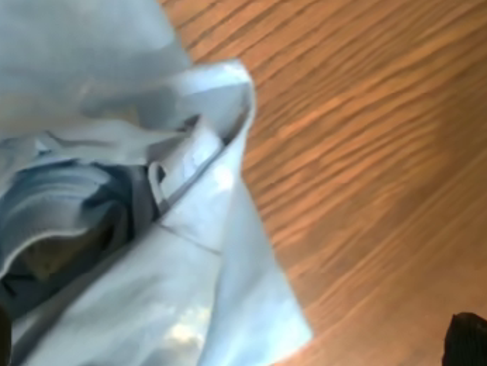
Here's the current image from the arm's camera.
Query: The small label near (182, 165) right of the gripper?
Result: nope
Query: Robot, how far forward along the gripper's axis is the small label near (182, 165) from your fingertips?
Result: Along the gripper's pointing direction, the small label near (182, 165) lies ahead of the fingertips by 76 mm.
